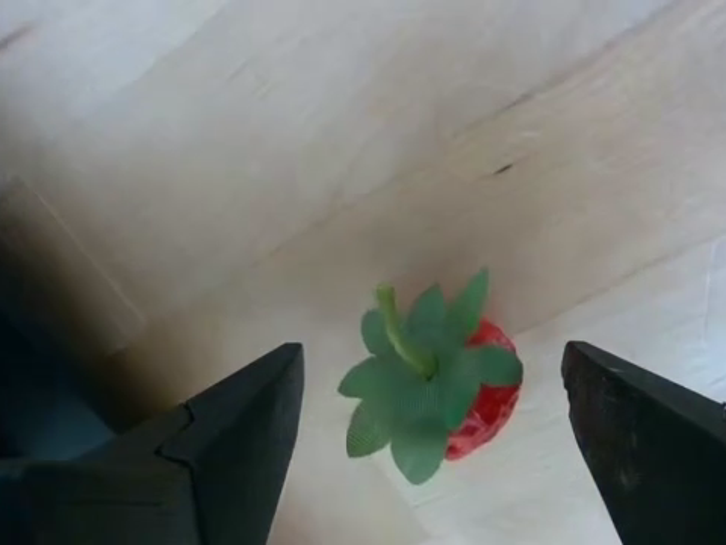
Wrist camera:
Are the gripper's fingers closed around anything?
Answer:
No, they are open.
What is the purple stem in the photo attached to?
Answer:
The stem is green, and it's attached to the strawberry's leaves.
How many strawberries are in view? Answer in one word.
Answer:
One
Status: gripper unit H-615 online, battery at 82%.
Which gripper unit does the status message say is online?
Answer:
Unit H-615
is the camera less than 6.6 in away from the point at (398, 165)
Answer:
yes
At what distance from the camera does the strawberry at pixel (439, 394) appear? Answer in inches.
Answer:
3.9 in
